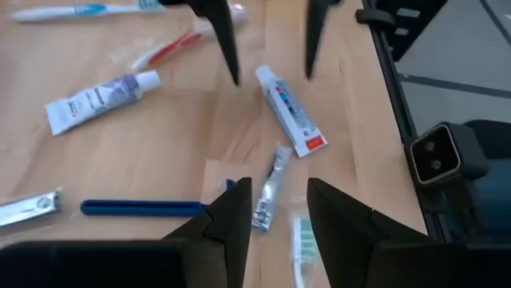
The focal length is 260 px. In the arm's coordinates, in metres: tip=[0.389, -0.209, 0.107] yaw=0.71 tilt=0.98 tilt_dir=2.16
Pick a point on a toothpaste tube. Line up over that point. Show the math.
Toothpaste tube: at (289, 120)
Going straight down, the gripper lands at: (248, 251)
Offset right in the picture ≈ 0.033 m
Offset up in the picture ≈ 0.114 m
Picture right, in the arm's axes = (cos(yaw), sin(yaw)) = (cos(0.71), sin(0.71)) = (0.758, 0.652)
Picture up, in the arm's axes = (-sin(yaw), cos(yaw)) = (-0.652, 0.758)
Move = offset right * picture right + offset up * picture up = 0.033 * (0.758, 0.652) + 0.114 * (-0.652, 0.758) = (-0.049, 0.108) m
New position = tip + move = (0.389, -0.209) + (-0.049, 0.108) = (0.340, -0.101) m
Distance to move = sqrt((-0.049)^2 + 0.108^2) = 0.119 m
Lined up before the move (within 0.02 m)? 0.119 >= 0.02, so no
